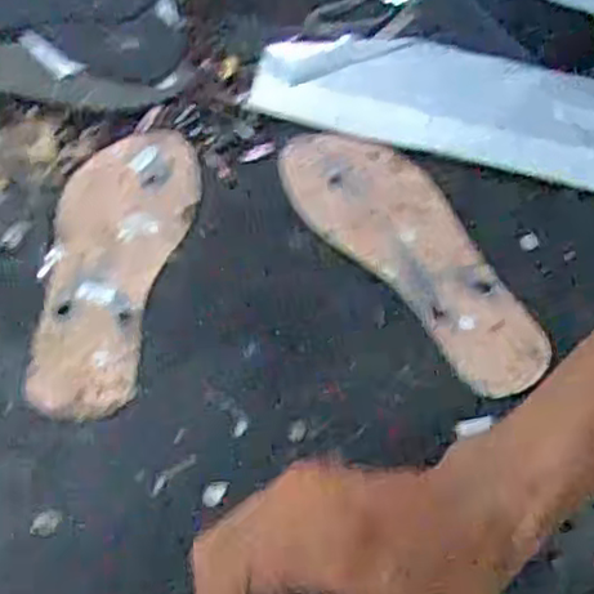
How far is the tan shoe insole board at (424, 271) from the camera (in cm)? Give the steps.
Opposite edges: (296, 135), (541, 379)
Real size ~ 24.9 cm
Size in the image = sqrt((541 - 296)**2 + (379 - 135)**2) = 346 px
Focal length ~ 830 px
Depth = focal length * real size / size in the image = 830 * 24.9 / 346 = 59.7 cm
